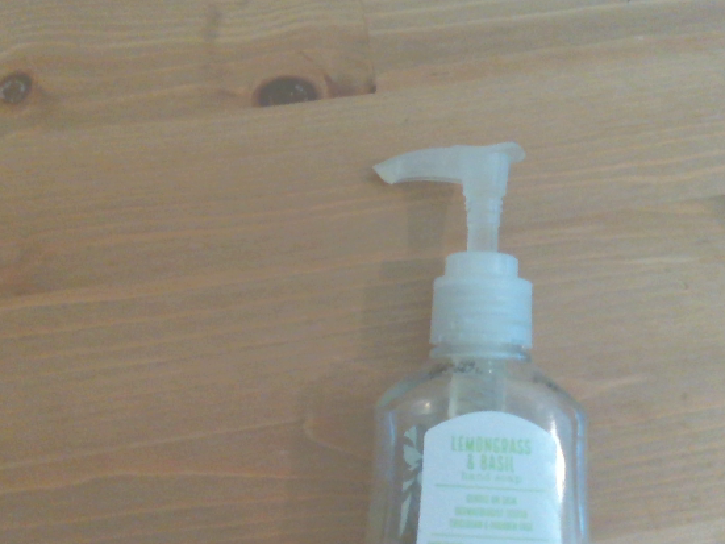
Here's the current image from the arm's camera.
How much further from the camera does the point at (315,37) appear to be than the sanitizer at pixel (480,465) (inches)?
2.0
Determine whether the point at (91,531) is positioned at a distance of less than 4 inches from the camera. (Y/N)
N
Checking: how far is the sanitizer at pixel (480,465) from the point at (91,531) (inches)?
4.3
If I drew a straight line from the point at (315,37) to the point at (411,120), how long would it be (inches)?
1.6
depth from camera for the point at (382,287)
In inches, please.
9.3
